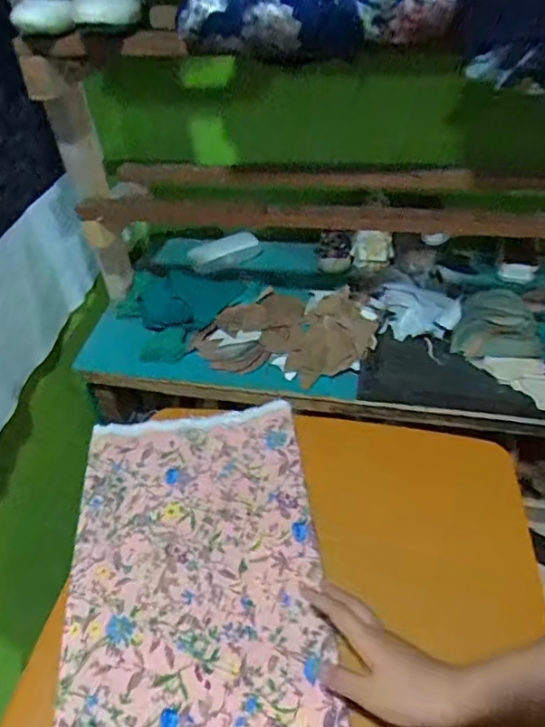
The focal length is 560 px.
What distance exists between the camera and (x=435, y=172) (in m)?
0.92

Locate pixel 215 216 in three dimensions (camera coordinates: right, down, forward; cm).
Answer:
(-12.0, -30.4, 114.9)

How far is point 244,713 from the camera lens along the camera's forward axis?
49.0 centimetres

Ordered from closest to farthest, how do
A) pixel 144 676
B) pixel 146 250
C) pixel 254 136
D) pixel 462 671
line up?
1. pixel 462 671
2. pixel 144 676
3. pixel 254 136
4. pixel 146 250

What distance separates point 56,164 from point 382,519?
0.76m

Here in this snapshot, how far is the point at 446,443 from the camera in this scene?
731 millimetres

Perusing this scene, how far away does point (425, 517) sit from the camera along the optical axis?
805 mm

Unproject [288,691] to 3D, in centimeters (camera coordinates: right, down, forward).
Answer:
(1.4, 29.4, 50.2)

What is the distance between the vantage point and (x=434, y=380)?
0.90m

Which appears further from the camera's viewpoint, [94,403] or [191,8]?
[94,403]

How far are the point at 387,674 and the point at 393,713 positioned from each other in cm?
2.6

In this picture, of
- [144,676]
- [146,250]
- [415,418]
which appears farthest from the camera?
[146,250]

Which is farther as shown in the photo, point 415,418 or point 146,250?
point 146,250

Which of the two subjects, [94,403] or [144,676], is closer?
[144,676]

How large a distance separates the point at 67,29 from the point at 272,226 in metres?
0.52

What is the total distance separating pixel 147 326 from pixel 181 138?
0.46 meters

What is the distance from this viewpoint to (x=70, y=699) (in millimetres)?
495

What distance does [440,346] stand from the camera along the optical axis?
935 mm

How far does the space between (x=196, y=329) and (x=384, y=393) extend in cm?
35.0

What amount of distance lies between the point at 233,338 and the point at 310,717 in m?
0.61

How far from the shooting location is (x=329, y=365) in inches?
36.98

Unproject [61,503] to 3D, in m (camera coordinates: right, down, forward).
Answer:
(-0.399, 0.265, 1.032)

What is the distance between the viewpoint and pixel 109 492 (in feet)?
2.17
